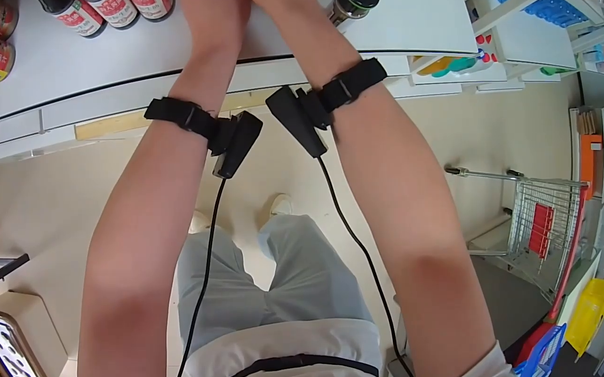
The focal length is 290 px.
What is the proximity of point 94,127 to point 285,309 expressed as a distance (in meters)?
0.685

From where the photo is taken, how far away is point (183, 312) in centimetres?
54.5

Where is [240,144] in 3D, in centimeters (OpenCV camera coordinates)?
(-6.1, -4.3, 28.2)

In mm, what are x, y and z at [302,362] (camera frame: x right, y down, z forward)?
(13, 286, 416)

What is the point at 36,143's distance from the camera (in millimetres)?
601

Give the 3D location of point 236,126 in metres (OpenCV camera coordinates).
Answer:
(-0.064, -0.061, 0.274)

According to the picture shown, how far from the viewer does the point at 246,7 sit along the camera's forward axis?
0.245 meters

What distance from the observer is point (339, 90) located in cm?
23.6

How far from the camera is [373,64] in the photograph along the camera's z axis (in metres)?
0.232

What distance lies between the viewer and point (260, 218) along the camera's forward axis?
4.221ft

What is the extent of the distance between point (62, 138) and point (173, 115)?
0.667m

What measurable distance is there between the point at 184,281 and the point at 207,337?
19.1cm

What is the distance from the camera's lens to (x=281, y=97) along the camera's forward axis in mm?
251

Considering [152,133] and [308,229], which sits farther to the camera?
[308,229]

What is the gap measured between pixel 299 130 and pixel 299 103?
2.4cm

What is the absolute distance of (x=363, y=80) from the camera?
0.761ft

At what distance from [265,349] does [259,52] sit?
44.9 centimetres

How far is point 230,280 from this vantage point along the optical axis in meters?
0.629

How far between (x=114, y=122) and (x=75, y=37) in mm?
469
